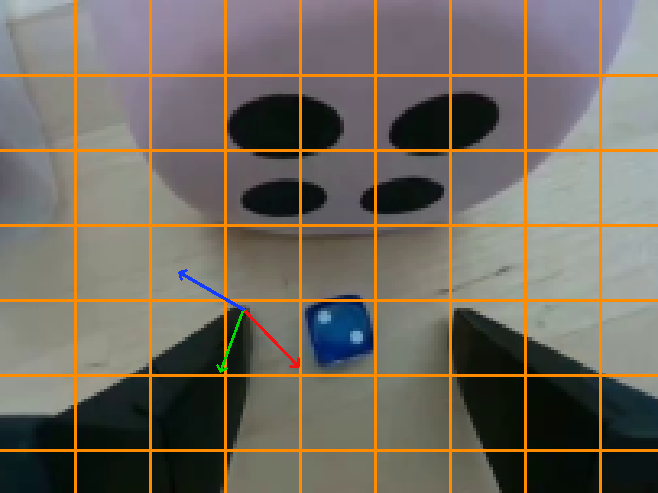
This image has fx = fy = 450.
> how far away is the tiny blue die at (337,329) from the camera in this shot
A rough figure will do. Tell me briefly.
Around 109 millimeters.
